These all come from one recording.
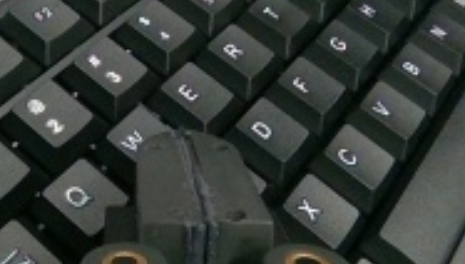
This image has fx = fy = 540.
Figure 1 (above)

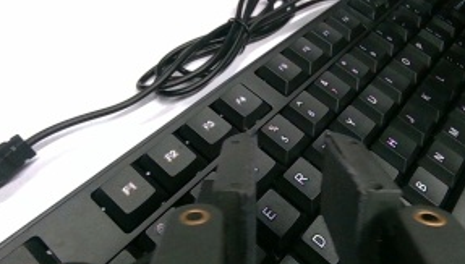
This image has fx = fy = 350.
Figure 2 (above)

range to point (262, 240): 11.8cm
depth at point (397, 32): 18.9cm
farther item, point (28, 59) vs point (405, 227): point (28, 59)
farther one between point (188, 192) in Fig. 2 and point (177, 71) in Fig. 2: point (177, 71) in Fig. 2
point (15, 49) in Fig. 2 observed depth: 18.0cm
